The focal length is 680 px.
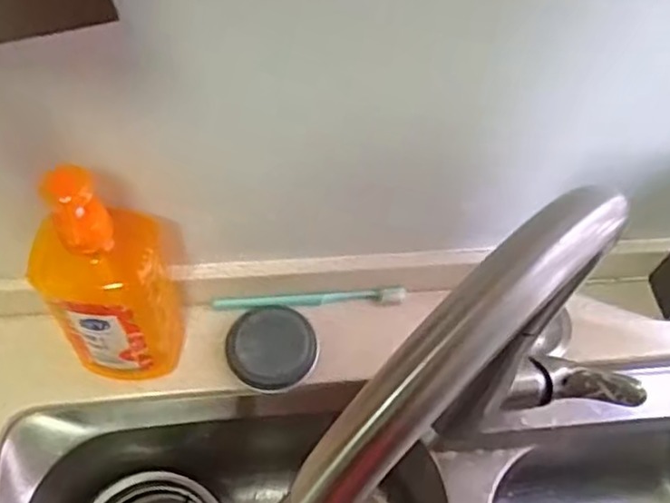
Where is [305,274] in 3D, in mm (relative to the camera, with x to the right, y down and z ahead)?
(-27, 21, 626)

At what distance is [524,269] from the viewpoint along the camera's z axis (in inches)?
10.19

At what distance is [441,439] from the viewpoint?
635mm

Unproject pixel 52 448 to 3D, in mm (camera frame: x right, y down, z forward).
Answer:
(-252, 176, 603)

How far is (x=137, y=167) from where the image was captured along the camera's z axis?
0.66 metres

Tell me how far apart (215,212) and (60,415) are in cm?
25.1

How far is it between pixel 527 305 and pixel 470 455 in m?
0.43

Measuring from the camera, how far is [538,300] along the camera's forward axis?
254 mm

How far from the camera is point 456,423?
0.61 meters

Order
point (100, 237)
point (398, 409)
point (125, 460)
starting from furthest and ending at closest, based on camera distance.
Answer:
point (125, 460) → point (100, 237) → point (398, 409)

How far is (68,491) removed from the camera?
661 millimetres

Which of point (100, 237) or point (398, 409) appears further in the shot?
point (100, 237)

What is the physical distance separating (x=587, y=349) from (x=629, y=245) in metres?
0.11

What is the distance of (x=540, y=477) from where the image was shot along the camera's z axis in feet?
2.55

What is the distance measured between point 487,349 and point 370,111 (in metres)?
0.56

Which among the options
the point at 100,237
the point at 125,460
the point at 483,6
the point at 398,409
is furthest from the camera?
the point at 483,6

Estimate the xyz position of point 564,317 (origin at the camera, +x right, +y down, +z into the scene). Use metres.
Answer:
(0.215, 0.061, 0.648)

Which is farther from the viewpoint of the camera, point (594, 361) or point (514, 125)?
point (514, 125)

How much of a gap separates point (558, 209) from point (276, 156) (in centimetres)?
50.0

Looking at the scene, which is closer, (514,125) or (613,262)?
(613,262)

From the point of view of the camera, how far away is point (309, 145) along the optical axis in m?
0.76

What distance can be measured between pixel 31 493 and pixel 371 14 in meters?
0.58

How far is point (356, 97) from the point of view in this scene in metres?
0.77
